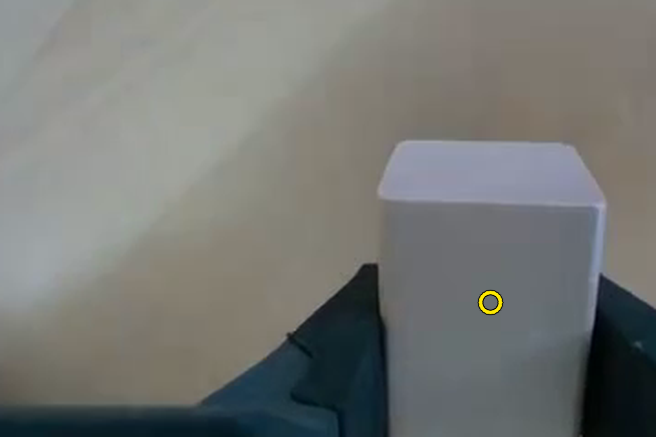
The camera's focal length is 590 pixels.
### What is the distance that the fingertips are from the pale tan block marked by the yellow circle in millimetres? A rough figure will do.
About 30mm.

